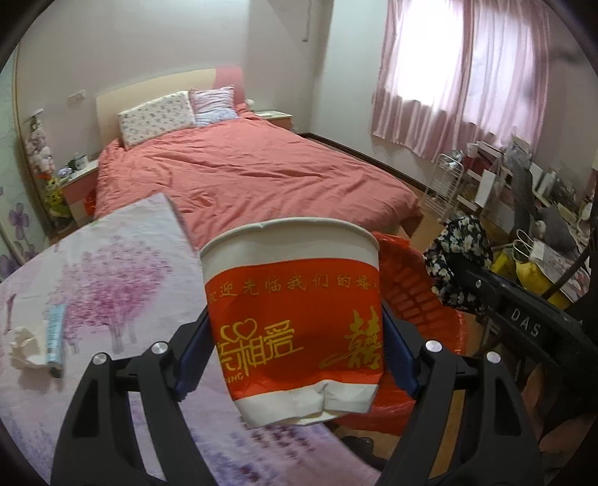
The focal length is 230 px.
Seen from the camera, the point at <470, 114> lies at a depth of 49.8 in.
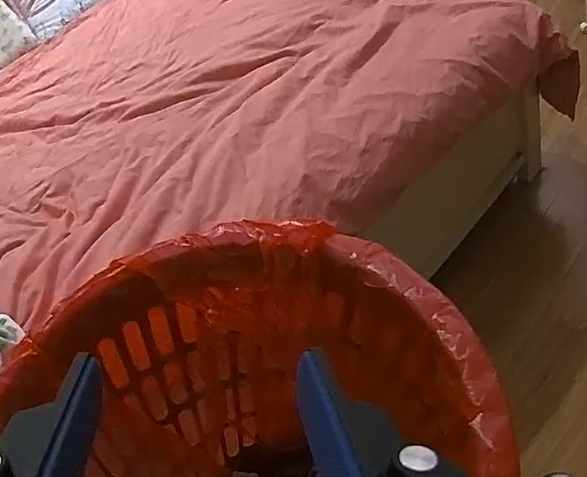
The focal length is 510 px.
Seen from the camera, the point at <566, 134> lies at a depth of 45.2 in.
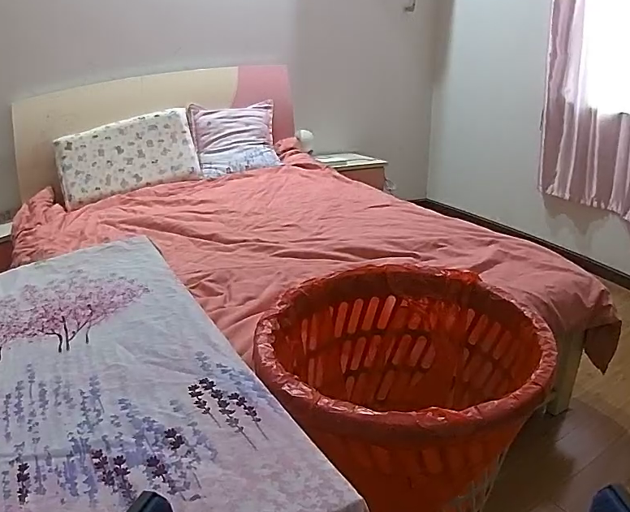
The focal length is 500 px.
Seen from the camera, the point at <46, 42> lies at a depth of 76.3 in.
